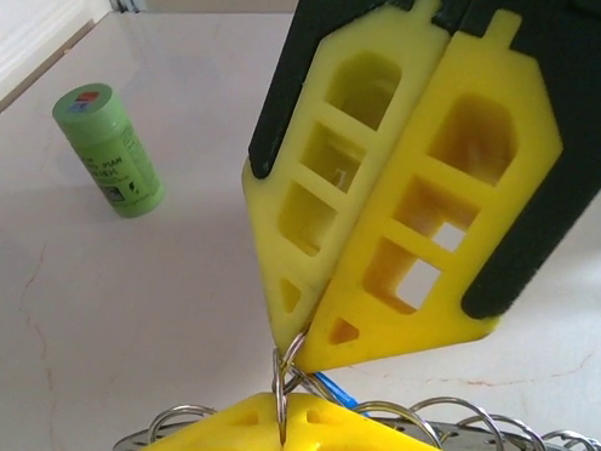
- Tell me which of the point at (361, 330) and the point at (126, 336) is more distant from the lens.
(A) the point at (126, 336)
(B) the point at (361, 330)
- (A)
- I'd like the distance from the camera to the point at (353, 372).
(A) 7.5in
(B) 18.2in
(C) 11.7in
- (C)
- Estimate how far from the lens the point at (456, 206) is.
(A) 1.8in
(B) 2.8in
- (B)
- How far are the point at (353, 372) and the point at (461, 268) from each other?
(A) 21.1in
(B) 9.6in
(C) 4.4in
(D) 2.0in
- (B)
- Give me the depth of the point at (461, 268).
(A) 1.8in
(B) 2.7in
(C) 1.1in
(D) 4.1in
- (B)
